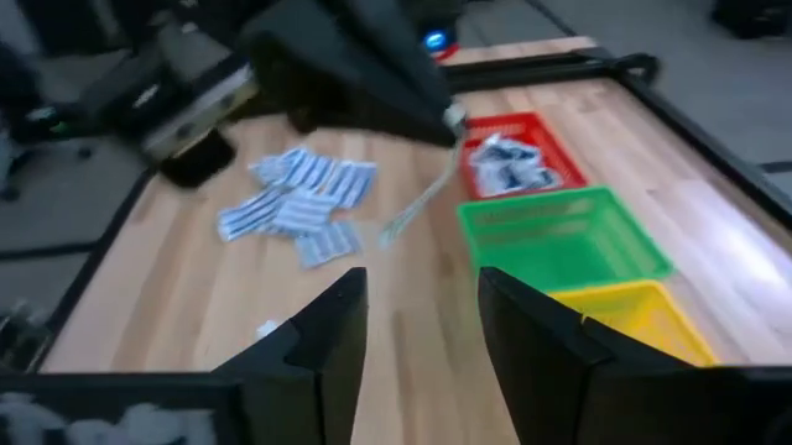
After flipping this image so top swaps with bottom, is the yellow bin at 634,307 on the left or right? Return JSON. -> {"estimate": "right"}
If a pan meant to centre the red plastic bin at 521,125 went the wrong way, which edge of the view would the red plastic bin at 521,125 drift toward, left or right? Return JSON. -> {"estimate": "right"}
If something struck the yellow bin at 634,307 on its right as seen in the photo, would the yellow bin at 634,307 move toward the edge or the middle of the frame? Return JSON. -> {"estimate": "the middle"}
